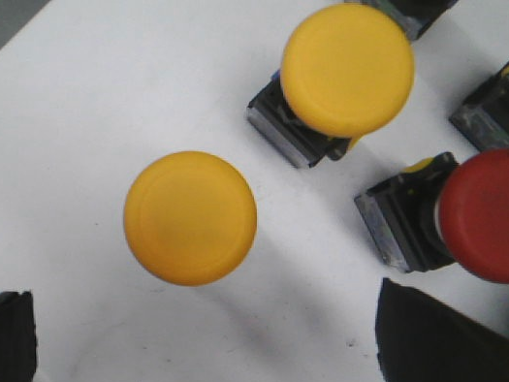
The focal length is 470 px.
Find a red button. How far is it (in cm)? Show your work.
Position in the image: (476, 214)
Endpoints: (475, 156), (475, 273)
Apparent size = 273 − 156 = 117 px
Actual size ≈ 3.4 cm
Distance = focal length × actual size / apparent size = 470 × 3.4 / 117 = 13.7 cm
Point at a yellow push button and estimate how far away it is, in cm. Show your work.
Position in the image: (189, 216)
Endpoints: (190, 151), (190, 286)
Apparent size = 286 − 151 = 135 px
Actual size ≈ 3.9 cm
Distance = focal length × actual size / apparent size = 470 × 3.9 / 135 = 13.6 cm
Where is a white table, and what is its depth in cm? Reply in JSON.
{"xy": [69, 125], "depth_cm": 20.7}
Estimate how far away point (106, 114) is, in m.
0.207
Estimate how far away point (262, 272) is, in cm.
20.7
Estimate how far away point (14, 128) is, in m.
0.206
